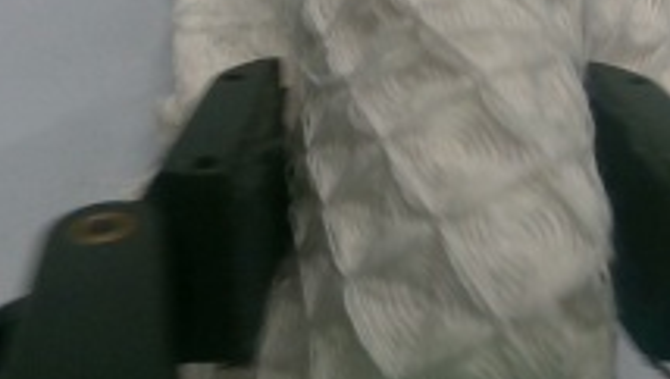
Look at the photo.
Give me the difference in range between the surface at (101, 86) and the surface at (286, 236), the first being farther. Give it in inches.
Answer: 1.6
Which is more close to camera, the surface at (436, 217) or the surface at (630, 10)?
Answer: surface at (436, 217)
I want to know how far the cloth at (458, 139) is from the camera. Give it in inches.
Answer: 2.9
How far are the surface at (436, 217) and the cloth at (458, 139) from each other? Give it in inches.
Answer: 0.4
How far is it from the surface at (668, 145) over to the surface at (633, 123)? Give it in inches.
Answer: 0.2
